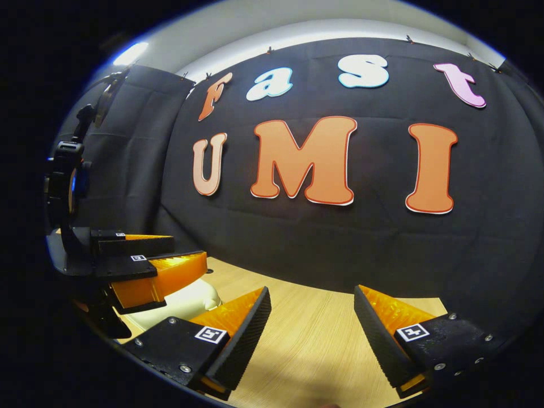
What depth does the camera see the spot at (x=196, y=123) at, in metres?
0.883 metres
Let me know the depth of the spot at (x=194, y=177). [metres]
0.854 metres
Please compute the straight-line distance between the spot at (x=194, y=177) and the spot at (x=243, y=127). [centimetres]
37.9 centimetres
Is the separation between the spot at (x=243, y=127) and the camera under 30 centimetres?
no
